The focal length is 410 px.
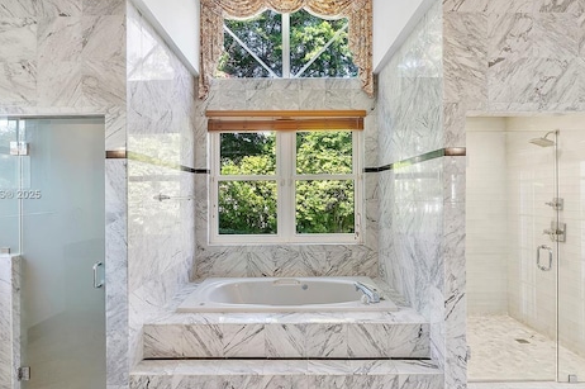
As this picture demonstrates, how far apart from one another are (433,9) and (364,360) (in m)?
2.21

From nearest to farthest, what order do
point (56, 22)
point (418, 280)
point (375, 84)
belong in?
point (56, 22) < point (418, 280) < point (375, 84)

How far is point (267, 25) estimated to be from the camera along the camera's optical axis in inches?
161

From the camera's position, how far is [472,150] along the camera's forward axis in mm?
2871

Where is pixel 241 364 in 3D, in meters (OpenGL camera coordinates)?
(-0.32, -1.04, -2.50)

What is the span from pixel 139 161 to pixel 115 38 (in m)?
0.73

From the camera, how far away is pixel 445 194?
7.87 feet

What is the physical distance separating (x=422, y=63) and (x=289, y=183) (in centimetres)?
180

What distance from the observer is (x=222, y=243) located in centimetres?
401

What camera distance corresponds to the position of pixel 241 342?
2597 millimetres

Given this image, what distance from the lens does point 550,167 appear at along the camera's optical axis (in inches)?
110

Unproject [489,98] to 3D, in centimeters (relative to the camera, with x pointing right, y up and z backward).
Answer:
(115, 56, -241)

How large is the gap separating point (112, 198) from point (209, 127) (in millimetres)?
1742

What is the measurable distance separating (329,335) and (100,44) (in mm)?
2237

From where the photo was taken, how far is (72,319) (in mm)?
2427

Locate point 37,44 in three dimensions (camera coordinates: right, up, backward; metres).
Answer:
(-1.50, 0.88, -2.37)

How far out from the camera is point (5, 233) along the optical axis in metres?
2.43

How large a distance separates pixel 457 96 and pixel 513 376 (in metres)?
1.72

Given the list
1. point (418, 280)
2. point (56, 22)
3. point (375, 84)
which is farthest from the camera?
point (375, 84)

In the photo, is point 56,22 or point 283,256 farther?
point 283,256

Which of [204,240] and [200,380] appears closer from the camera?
[200,380]

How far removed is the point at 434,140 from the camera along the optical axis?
251 cm

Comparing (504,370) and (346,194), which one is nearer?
(504,370)
